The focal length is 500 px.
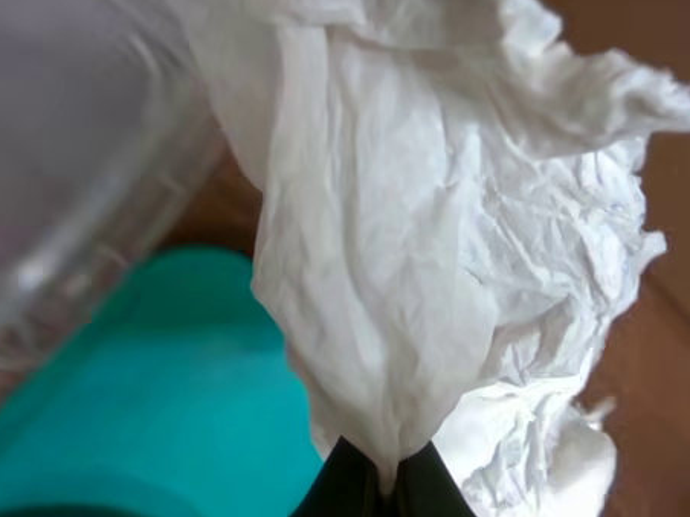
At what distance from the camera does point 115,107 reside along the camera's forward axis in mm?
260

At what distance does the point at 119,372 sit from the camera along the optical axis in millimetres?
270

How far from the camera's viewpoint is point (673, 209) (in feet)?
1.241

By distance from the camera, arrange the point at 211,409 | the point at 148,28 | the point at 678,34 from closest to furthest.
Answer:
the point at 148,28 < the point at 211,409 < the point at 678,34

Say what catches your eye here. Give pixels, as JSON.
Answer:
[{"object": "crumpled napkin wad", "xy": [431, 241]}]

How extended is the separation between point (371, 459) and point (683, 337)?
16.79 inches

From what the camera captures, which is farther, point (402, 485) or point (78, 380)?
point (78, 380)

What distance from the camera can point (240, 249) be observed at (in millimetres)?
282

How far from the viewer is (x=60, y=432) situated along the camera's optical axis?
0.264 metres

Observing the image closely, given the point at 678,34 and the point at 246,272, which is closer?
the point at 246,272

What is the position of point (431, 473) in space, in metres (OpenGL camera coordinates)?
(0.012, -0.029, -0.066)

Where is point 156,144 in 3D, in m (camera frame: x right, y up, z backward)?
(-0.097, 0.060, -0.266)

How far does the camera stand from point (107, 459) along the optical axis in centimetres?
27.2

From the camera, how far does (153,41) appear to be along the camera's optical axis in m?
0.262

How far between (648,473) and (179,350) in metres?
0.384

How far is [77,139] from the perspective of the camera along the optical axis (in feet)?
0.844

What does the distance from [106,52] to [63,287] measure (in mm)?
120

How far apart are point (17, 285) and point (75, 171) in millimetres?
62
